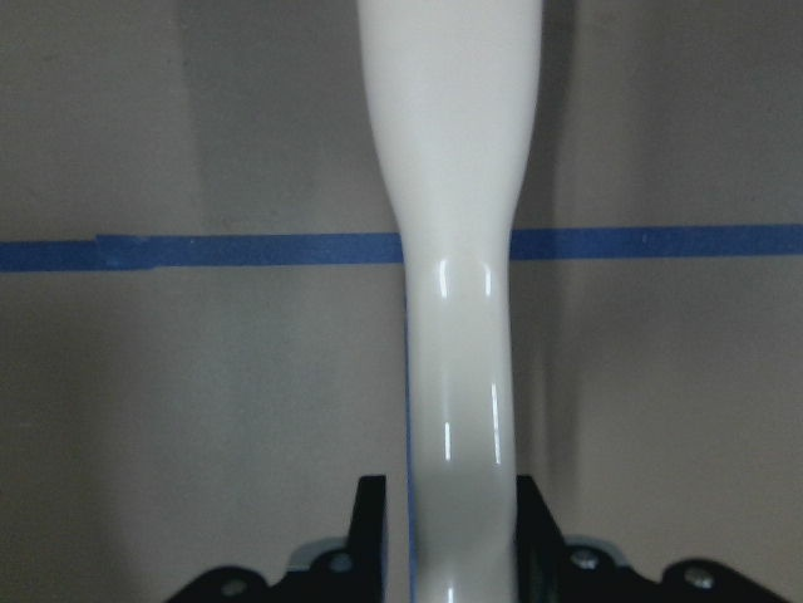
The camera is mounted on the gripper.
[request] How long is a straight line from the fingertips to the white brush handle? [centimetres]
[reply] Around 11 cm
